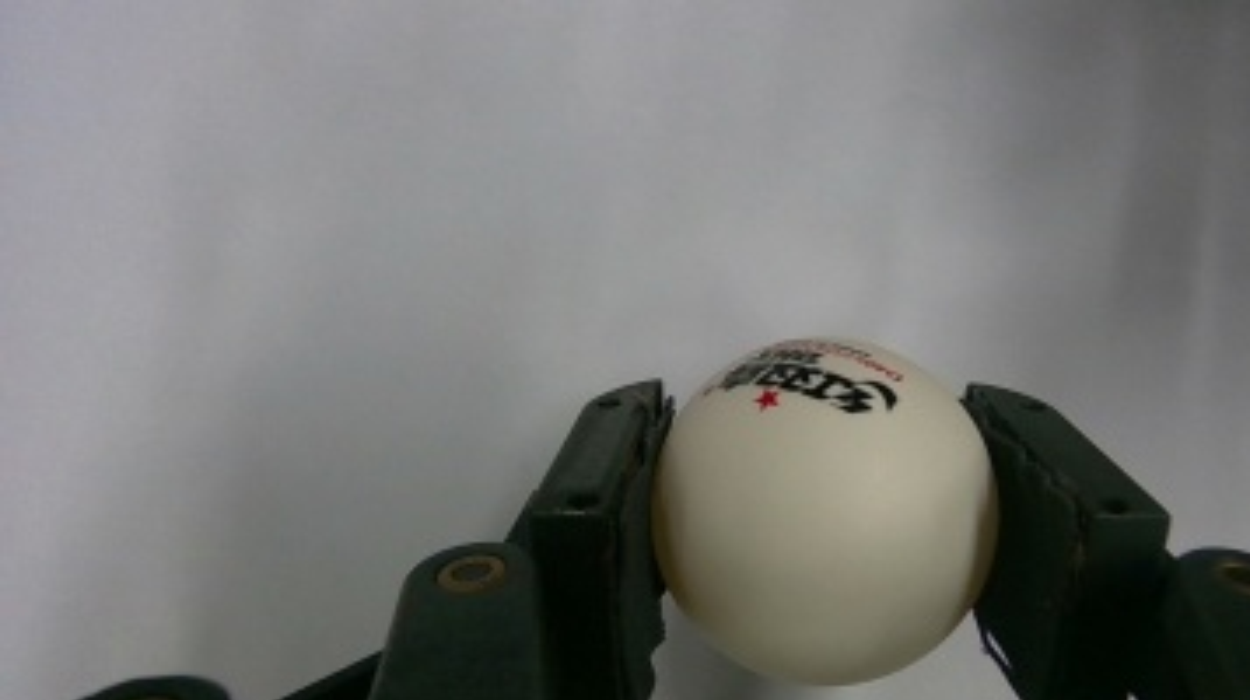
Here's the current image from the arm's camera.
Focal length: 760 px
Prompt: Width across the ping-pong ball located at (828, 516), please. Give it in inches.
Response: Roughly 1.3 inches.

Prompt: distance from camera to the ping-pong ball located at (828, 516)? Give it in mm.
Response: The depth is 63 millimeters.

